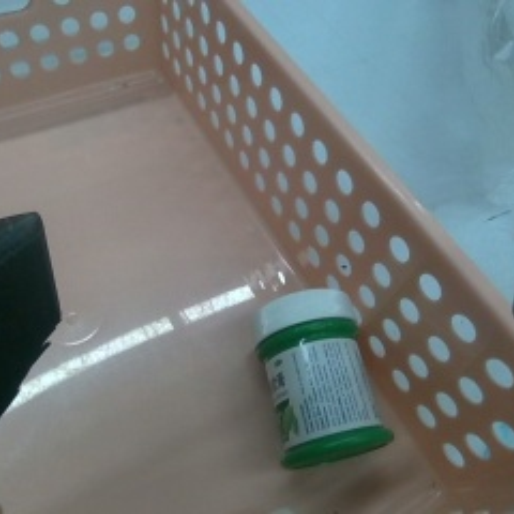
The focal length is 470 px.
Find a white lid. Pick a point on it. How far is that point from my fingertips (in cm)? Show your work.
Where the fingertips would meet: pixel (284, 237), depth ≈ 10.8 cm
White lid: pixel (307, 311), depth ≈ 16.1 cm
Ahead = object depth - fingertip depth = 16.1 - 10.8 = 5.3 cm
Right of the fingertips ≈ 1.0 cm
Down from the fingertips ≈ 2.3 cm
Straight-line distance = √(ahead² + right² + down²) = √(5.3² + 1.0² + 2.3²) = 5.9 cm
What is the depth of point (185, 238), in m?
0.218
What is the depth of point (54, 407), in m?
0.174
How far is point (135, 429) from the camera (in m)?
0.173
